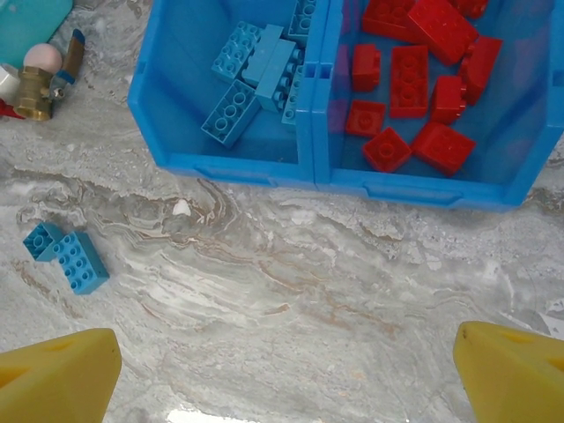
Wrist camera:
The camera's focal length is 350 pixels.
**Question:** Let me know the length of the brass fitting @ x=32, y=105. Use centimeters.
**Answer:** 6.3 centimeters.

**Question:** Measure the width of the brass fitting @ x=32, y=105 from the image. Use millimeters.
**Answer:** 36 millimeters.

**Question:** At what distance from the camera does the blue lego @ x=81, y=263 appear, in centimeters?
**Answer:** 36.4 centimeters.

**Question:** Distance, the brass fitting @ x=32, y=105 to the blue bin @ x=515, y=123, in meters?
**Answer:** 0.506 meters.

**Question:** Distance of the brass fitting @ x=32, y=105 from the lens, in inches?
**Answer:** 16.3 inches.

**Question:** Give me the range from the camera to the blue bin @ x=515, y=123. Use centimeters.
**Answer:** 24.6 centimeters.

